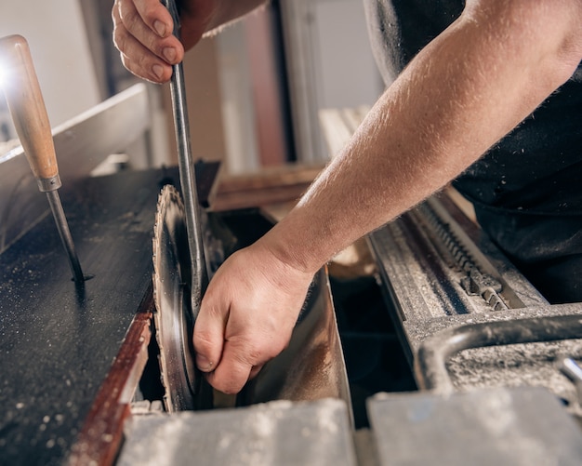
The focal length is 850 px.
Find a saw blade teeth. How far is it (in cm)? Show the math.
Pixel: (170, 299)
Opposite edges: (166, 185), (174, 410)
Size in pixels = √((174 - 166)² + (410 - 185)²) = 225 px
Actual size ≈ 27.0 cm
Distance = focal length · actual size / size in pixels = 850 · 27.0 / 225 = 102.0 cm
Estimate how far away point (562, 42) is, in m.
0.919
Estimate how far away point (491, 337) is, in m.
0.871
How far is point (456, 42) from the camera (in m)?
0.927
